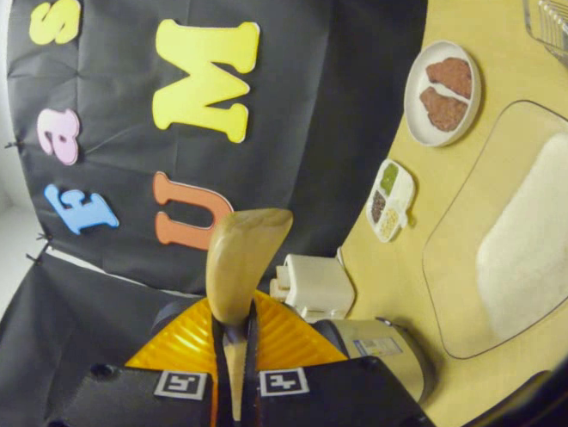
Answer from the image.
**Question:** Figure out whether the point at (235, 9) or the point at (66, 299) is nearer the camera.
**Answer:** The point at (235, 9).

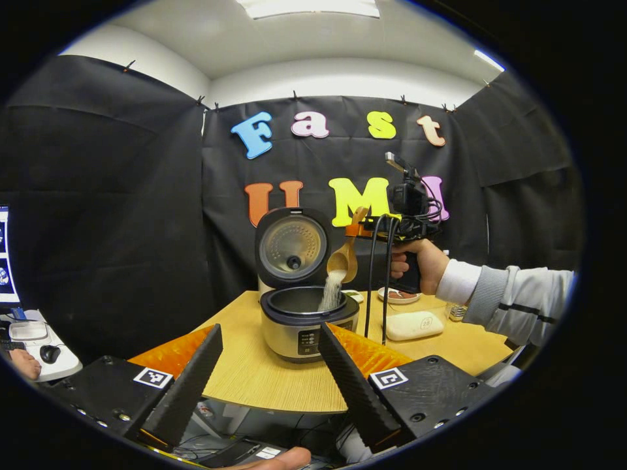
**Question:** Figure out whether the point at (238, 324) or the point at (175, 115) is nearer the camera.
**Answer:** The point at (238, 324).

